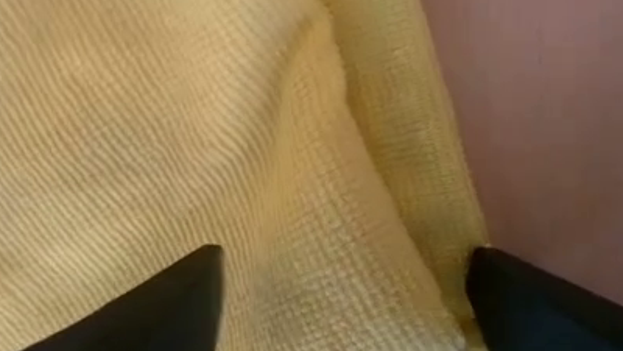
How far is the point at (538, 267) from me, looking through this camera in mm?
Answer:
99mm
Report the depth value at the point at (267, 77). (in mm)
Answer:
110mm
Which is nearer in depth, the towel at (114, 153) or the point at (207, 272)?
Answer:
The point at (207, 272)
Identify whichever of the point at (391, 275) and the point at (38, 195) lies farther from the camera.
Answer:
The point at (38, 195)
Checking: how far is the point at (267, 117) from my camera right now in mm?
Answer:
112mm
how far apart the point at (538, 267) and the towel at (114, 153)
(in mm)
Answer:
101mm
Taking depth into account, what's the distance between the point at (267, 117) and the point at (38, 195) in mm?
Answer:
68mm
